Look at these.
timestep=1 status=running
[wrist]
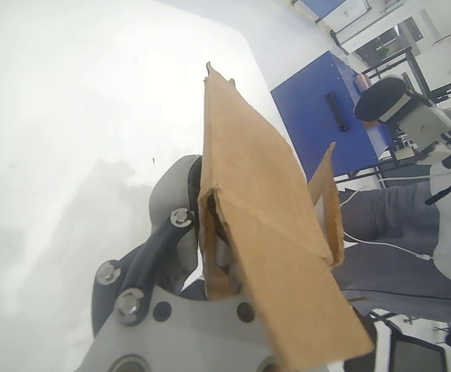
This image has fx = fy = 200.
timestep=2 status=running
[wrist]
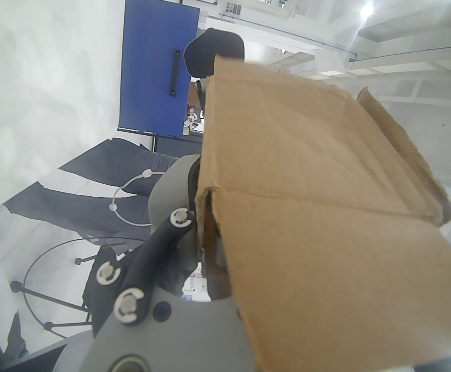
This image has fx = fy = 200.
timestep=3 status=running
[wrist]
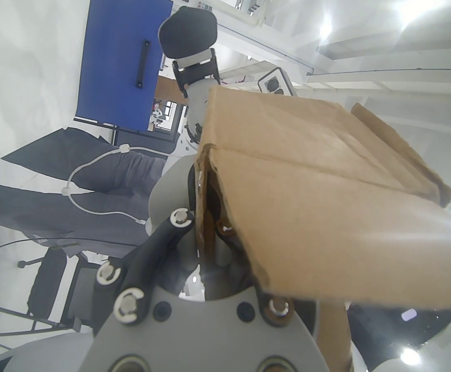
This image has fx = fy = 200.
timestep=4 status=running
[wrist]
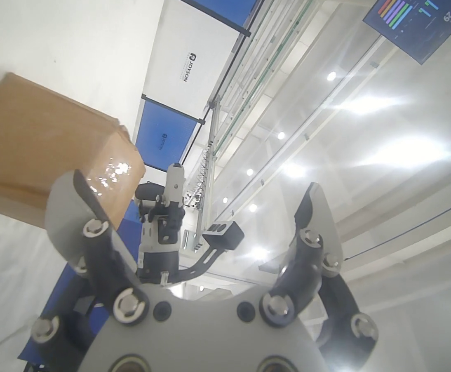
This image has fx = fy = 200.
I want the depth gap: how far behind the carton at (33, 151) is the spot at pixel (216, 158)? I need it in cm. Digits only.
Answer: 705.3
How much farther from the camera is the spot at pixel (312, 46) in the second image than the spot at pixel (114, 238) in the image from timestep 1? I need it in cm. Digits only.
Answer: 524.3
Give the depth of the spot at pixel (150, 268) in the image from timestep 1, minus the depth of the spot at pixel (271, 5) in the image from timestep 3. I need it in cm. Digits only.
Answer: -544.5
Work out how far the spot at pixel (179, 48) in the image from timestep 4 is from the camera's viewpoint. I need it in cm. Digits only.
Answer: 259.4
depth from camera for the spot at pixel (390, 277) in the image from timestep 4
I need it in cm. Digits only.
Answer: 410.3
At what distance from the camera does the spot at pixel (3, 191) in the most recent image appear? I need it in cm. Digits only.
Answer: 9.4
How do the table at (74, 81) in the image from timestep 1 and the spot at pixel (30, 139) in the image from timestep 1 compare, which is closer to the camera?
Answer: spot at pixel (30, 139) in the image from timestep 1
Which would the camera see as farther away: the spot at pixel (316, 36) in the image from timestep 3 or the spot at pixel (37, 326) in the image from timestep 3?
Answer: spot at pixel (316, 36) in the image from timestep 3
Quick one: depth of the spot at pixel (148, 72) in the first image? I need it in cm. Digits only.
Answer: 36.3
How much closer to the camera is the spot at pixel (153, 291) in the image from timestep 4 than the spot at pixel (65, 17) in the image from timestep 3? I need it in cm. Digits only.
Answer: 23.7
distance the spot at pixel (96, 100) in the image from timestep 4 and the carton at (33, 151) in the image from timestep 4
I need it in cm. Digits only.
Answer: 20.4
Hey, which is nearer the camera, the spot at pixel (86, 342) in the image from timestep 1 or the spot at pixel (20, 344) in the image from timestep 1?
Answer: spot at pixel (20, 344) in the image from timestep 1
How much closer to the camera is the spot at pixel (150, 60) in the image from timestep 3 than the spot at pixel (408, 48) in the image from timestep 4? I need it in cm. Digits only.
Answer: 163.7
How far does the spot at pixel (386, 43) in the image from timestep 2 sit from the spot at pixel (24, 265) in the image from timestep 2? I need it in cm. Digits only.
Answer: 735.9
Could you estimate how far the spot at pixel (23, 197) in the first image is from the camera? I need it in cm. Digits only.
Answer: 20.0
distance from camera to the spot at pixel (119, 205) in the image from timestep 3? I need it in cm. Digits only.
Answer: 69.5
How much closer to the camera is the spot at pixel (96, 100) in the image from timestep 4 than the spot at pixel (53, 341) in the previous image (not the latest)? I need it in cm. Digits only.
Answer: 5.0
